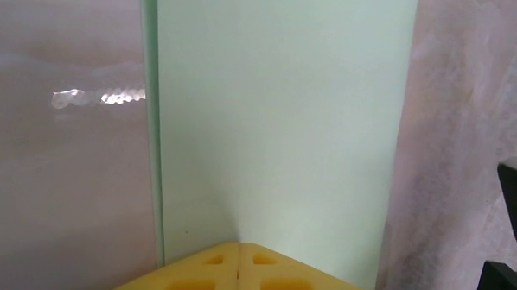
Query: How far from the tips of my gripper is the sheet at <284, 80>? (Unit: centimeters) Roughly is fine.
Result: 5
